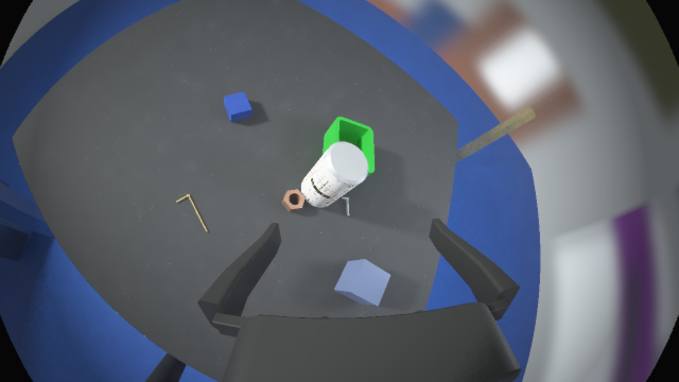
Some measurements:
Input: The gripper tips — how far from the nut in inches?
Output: 9 inches
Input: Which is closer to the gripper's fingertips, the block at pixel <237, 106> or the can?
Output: the can
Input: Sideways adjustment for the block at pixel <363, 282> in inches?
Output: 1 inch to the right
